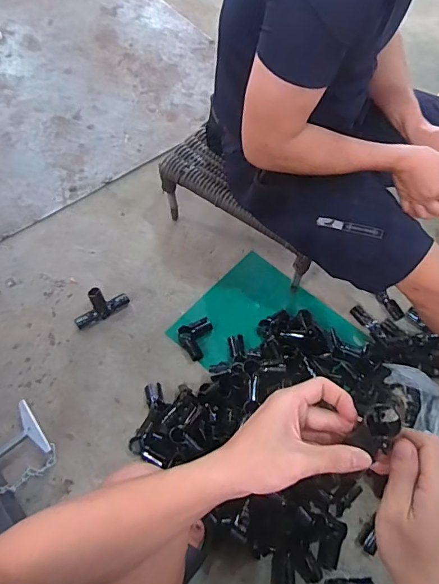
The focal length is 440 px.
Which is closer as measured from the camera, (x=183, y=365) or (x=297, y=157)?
(x=297, y=157)

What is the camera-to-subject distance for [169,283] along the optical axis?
108.1cm

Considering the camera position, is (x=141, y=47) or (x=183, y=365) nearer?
(x=183, y=365)

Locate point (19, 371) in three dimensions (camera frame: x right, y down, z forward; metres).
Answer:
(-0.433, 0.174, 0.944)

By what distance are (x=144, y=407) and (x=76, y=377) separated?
172 mm

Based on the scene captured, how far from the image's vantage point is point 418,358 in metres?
0.97

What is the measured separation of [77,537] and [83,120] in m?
1.23

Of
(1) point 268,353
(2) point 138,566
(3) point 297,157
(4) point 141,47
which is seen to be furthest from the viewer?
(4) point 141,47

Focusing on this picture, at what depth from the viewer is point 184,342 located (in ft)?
3.20

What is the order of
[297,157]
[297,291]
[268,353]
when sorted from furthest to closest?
[297,291] > [268,353] > [297,157]

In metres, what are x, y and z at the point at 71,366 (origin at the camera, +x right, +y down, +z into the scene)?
(-0.326, 0.164, 0.959)

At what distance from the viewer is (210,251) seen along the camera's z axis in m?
1.12

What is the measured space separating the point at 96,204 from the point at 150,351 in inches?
17.86

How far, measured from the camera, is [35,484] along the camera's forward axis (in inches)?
32.89

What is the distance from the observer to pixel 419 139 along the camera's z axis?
84.5cm

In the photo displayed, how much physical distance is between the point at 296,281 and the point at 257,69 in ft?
1.63

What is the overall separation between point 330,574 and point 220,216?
825mm

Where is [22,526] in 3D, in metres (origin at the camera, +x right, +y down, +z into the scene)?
(-0.177, 0.212, 0.392)

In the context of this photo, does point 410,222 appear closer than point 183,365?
Yes

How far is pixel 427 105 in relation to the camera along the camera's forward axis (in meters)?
1.00

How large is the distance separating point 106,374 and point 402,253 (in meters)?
0.65

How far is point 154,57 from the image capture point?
1.46 meters

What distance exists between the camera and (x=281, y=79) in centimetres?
64.3
